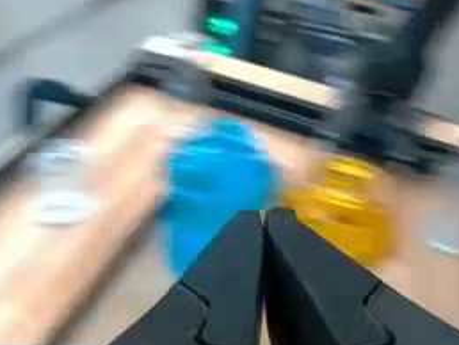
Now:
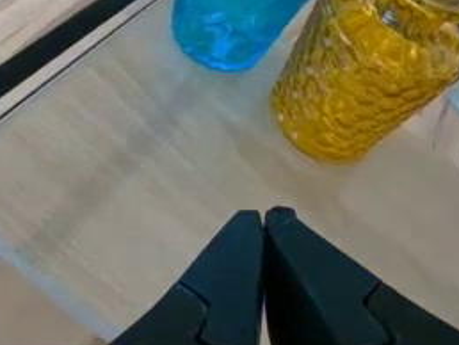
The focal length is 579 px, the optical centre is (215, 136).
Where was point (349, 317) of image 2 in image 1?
on the gripper
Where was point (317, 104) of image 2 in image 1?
hidden
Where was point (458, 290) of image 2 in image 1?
out of view
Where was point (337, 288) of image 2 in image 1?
on the gripper
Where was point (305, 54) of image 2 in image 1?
hidden
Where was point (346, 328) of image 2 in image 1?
on the gripper
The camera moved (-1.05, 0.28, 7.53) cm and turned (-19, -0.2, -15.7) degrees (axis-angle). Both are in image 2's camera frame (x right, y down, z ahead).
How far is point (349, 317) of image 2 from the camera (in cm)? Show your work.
In image 1: it moves with the camera, so can't triangulate
Depth by eye ≈ 6.5 cm
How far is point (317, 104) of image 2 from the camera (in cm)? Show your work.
In image 1: hidden, so can't triangulate
Depth by eye ≈ 27.4 cm
